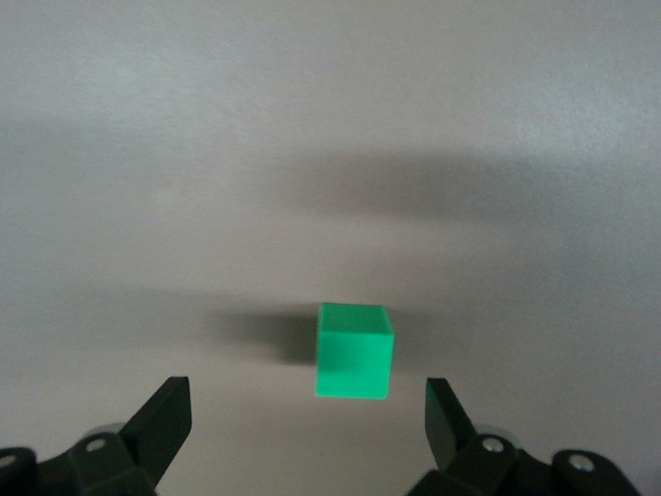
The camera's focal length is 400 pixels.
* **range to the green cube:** 17.3 cm
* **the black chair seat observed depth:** no black chair seat in view
